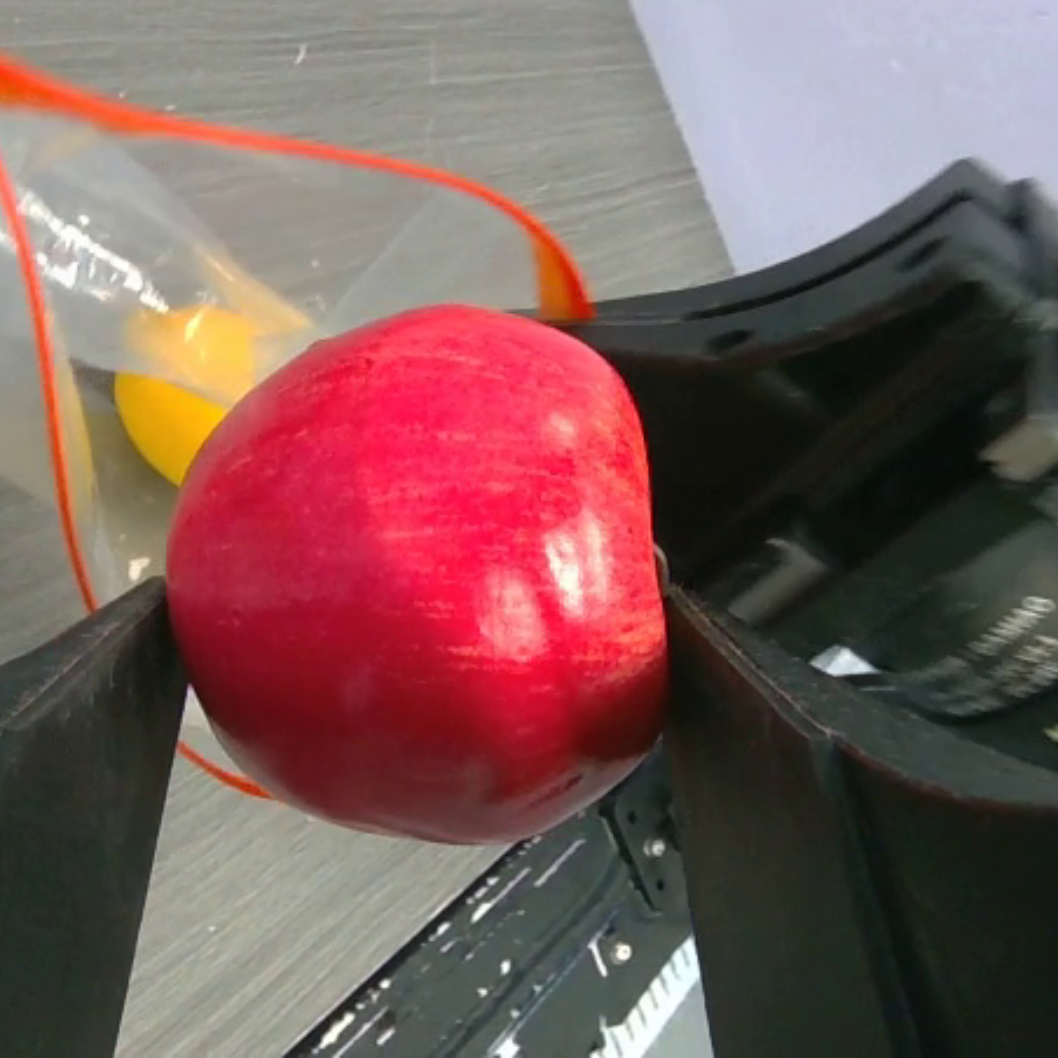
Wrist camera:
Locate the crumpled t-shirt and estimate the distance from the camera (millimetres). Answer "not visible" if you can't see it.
not visible

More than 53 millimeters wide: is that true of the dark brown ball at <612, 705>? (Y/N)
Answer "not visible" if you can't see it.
not visible

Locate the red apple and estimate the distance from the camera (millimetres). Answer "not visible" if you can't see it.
<420, 567>, 110 millimeters

